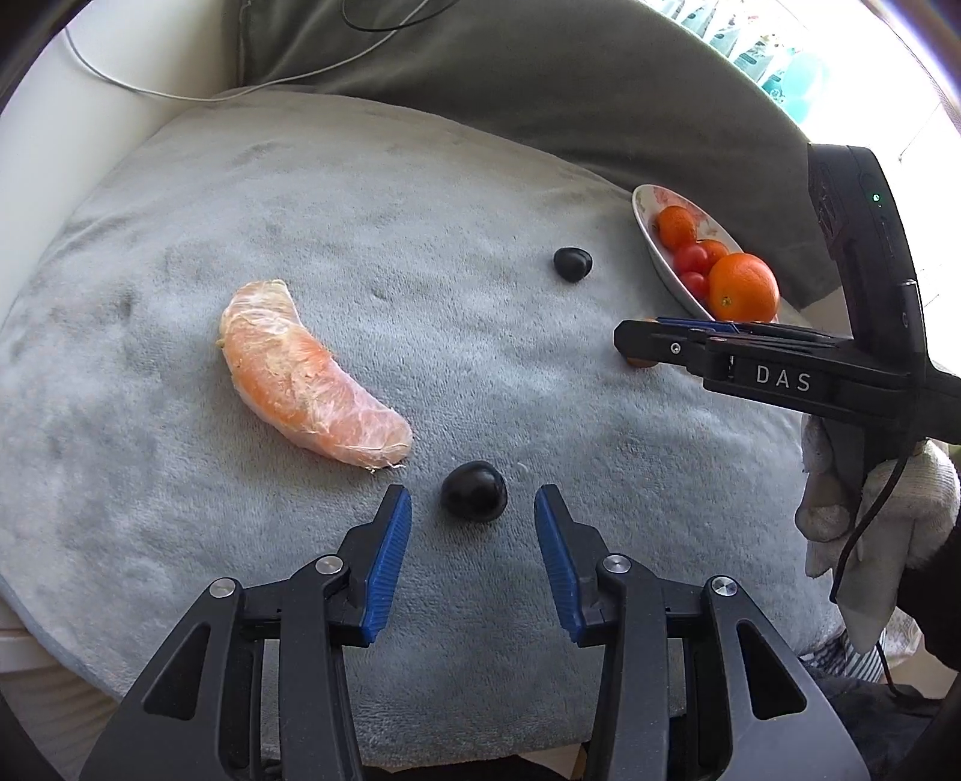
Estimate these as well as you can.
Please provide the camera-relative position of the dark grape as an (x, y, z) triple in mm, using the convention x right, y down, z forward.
[0, 34, 123]
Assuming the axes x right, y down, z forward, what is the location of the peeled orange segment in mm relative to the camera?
[-59, -7, 120]
